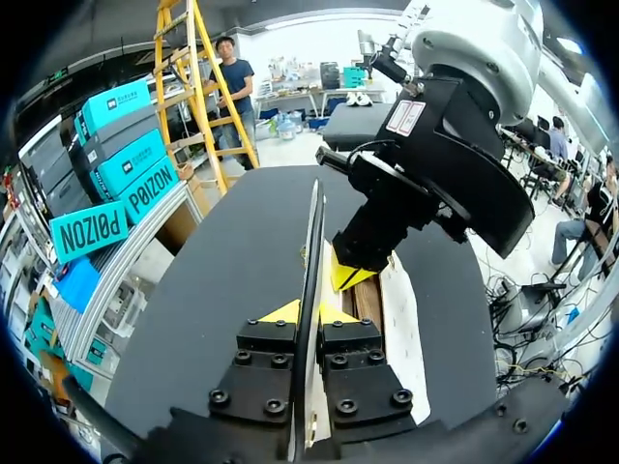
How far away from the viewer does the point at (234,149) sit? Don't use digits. one hundred eighty-two centimetres
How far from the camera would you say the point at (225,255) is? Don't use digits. forty-four centimetres
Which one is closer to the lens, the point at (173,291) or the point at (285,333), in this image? the point at (285,333)
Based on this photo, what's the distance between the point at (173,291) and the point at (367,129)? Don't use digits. one hundred fifteen centimetres
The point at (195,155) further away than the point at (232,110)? yep
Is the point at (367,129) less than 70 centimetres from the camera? nope
